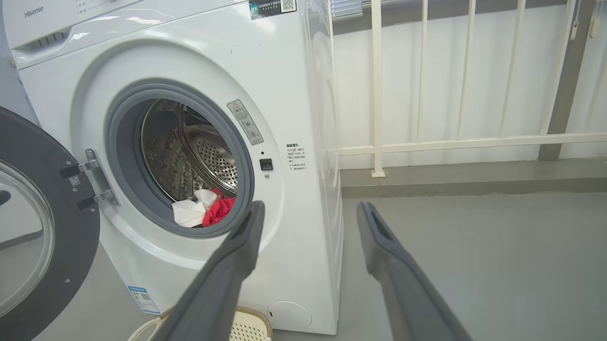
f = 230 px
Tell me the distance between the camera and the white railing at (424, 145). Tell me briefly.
1064 mm.

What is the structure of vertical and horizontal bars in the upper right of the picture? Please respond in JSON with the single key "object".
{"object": "railing"}

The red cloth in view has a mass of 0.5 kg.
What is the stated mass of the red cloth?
The stated mass of the red cloth is 0.5 kg.

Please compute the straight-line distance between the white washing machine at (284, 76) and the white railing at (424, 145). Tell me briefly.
I get 933 mm.

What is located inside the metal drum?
White and red fabric

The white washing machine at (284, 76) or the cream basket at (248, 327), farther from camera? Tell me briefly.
The more distant is the cream basket.

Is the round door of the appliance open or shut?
Open

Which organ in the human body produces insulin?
The pancreas

